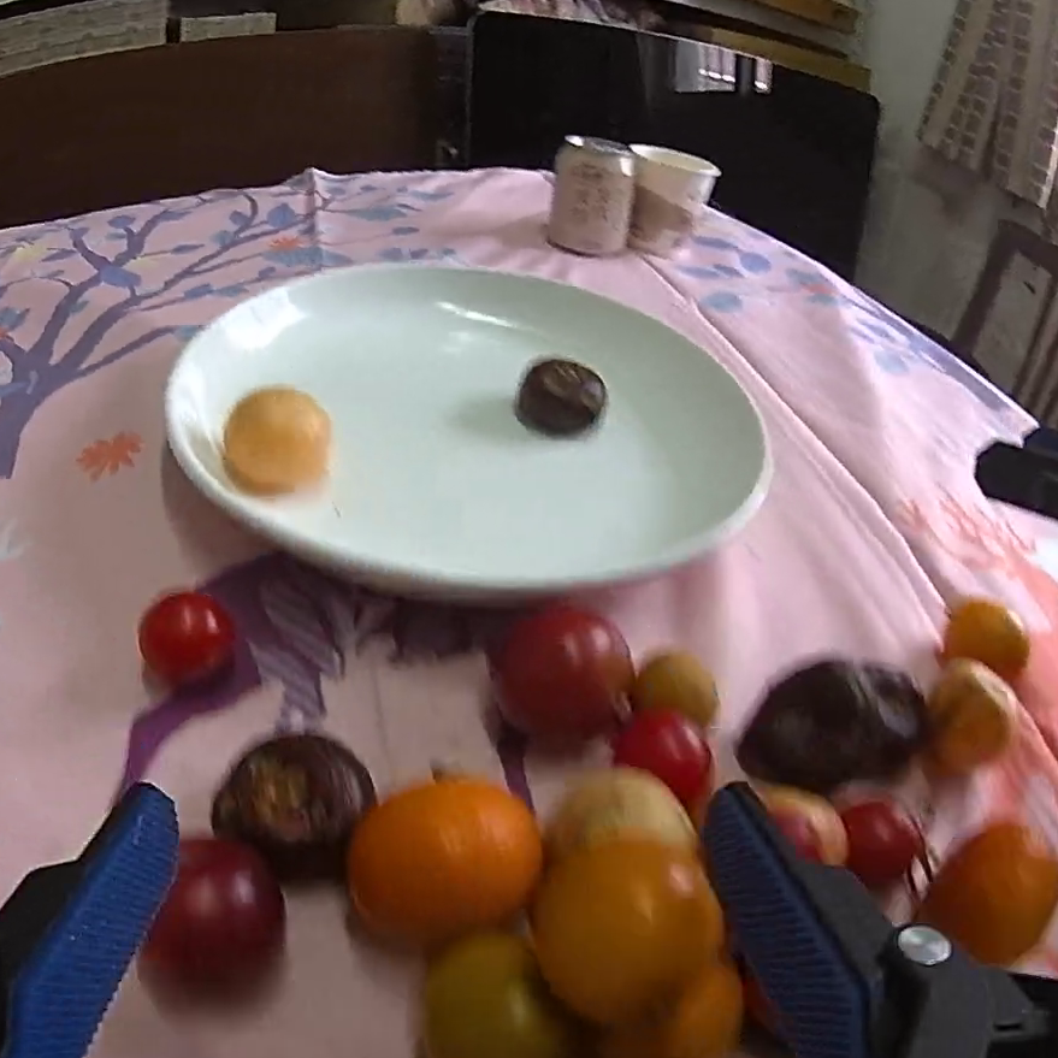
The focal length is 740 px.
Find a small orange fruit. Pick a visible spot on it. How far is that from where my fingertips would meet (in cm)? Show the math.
Where the fingertips would meet: at (437, 791), depth ≈ 13.1 cm
Small orange fruit: at (445, 861), depth ≈ 15.1 cm
Ahead = object depth - fingertip depth = 15.1 - 13.1 = 2.0 cm
Right of the fingertips ≈ 0.2 cm
Down from the fingertips ≈ 2.1 cm
Straight-line distance = sqrt(ahead^2 + right^2 + down^2) = sqrt(2.0^2 + 0.2^2 + 2.1^2) = 2.9 cm
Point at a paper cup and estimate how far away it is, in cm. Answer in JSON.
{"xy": [673, 182], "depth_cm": 49.7}
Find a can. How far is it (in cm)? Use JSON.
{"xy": [592, 199], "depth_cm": 50.1}
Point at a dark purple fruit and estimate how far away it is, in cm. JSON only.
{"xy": [291, 796], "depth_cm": 17.9}
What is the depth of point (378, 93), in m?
1.045
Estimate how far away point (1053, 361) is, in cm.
69.5
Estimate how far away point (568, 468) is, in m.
0.309
